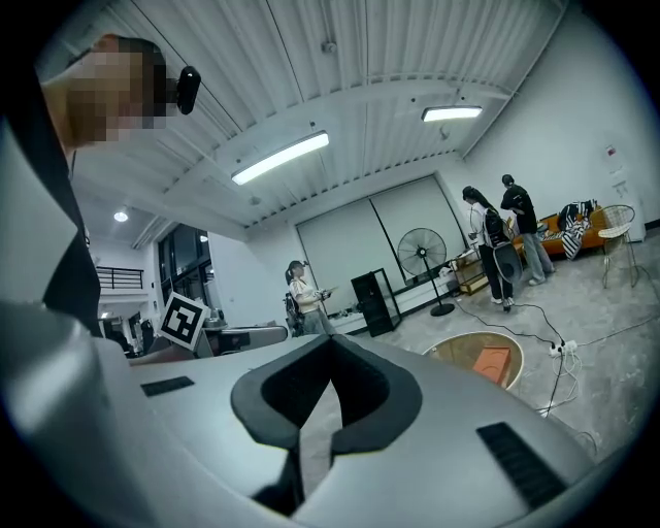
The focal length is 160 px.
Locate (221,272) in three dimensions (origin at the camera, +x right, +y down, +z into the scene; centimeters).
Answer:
(-279.4, 35.7, 346.1)

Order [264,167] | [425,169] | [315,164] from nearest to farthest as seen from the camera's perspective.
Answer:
[264,167] → [315,164] → [425,169]

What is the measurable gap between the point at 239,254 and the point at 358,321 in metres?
3.072

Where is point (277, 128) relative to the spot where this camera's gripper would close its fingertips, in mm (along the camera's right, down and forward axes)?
(-605, -1538, 1314)

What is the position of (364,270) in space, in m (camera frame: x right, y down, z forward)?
(0.681, 0.250, 3.185)

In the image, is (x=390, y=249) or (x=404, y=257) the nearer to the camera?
(x=404, y=257)

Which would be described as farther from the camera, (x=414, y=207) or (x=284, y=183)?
(x=414, y=207)

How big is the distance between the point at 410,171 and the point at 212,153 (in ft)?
11.837

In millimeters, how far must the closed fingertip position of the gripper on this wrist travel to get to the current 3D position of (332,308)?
3264

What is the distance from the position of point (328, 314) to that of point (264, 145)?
3.133 metres

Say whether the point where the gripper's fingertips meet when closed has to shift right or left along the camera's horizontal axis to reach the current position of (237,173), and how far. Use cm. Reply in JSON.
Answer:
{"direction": "left", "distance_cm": 105.7}

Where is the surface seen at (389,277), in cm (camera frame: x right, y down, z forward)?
(118.7, 39.7, 309.4)

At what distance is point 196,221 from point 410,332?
3.841 metres

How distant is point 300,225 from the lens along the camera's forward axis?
3482 millimetres

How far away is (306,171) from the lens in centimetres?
240.2

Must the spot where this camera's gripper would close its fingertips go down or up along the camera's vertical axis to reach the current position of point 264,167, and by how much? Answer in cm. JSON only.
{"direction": "up", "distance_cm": 109.6}

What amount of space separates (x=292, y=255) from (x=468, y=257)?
142.94 inches

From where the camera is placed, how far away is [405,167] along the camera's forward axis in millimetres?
3004

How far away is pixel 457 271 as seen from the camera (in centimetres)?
251.3

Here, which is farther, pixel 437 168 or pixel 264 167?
pixel 437 168

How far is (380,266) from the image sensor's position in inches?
123.89

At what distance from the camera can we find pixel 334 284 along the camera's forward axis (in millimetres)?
3251

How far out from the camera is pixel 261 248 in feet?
11.018

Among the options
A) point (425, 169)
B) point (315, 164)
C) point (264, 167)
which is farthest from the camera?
point (425, 169)

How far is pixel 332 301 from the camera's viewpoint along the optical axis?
3.222 metres

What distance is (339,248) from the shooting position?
10.843 feet

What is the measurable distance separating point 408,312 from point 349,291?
1273 millimetres
